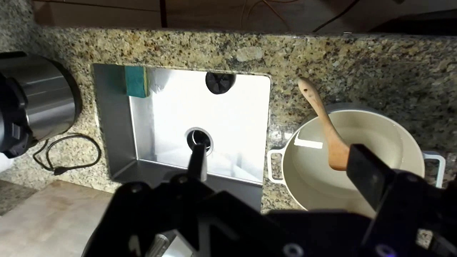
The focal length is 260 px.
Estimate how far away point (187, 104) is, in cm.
86.3
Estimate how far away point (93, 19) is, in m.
1.005
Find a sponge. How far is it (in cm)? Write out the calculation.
Position in the image: (135, 83)
Endpoints: (125, 82), (147, 80)
Size in pixels = √((147 − 125)² + (82 − 80)²) = 22 px
Real size ≈ 7.7 cm
Distance from the camera = focal length × real size ÷ size in pixels = 260 × 7.7 ÷ 22 = 91.0 cm
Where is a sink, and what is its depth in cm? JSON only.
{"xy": [114, 128], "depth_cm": 86.6}
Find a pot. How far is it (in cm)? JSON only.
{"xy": [412, 154], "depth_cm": 46.2}
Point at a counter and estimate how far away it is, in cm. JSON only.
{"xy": [196, 49], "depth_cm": 61.8}
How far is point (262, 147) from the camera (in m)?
0.829
